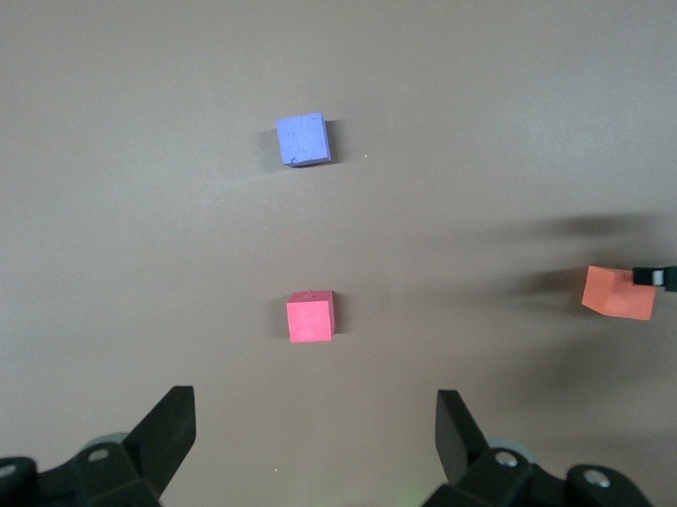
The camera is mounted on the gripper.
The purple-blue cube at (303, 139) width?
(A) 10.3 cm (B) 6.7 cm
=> (B)
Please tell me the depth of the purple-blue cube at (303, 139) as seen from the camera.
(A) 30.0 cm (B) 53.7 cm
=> (B)
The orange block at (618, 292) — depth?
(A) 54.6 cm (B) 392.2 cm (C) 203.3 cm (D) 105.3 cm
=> (A)
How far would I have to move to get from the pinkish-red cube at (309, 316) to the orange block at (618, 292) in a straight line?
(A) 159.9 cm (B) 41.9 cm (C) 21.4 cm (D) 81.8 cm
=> (B)
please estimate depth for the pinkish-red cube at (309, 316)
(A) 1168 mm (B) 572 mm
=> (B)
